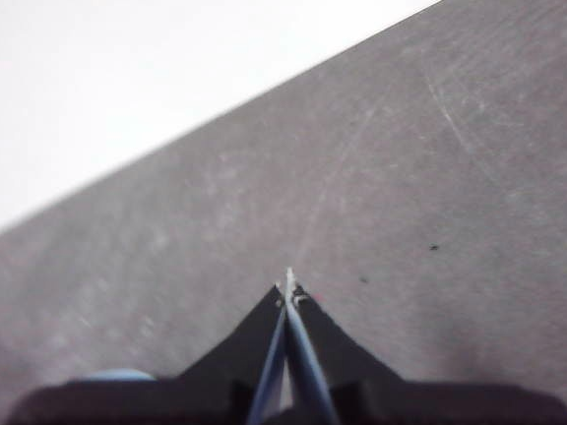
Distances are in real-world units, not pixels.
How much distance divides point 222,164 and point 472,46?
335 millimetres

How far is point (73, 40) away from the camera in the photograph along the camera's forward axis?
2.294 ft

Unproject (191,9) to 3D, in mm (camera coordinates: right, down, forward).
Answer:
(-144, -318, 695)

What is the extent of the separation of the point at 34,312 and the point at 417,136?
447 mm

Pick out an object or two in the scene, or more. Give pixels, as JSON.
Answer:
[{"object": "plate", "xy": [117, 376]}]

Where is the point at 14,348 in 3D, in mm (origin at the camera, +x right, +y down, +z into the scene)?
(-271, 137, 451)

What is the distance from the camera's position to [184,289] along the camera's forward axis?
1.293 ft

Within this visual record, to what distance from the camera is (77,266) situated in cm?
54.1

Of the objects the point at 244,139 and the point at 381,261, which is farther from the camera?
the point at 244,139

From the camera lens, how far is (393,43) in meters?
0.657

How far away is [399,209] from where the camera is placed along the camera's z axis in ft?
1.130

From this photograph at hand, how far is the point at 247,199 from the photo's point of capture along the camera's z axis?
475 millimetres

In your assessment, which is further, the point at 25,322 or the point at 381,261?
the point at 25,322

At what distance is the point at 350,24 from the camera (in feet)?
2.396

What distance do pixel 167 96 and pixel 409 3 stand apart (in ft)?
1.404

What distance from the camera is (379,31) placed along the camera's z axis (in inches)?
29.01

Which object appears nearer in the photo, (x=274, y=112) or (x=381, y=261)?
(x=381, y=261)

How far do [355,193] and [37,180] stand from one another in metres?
0.652
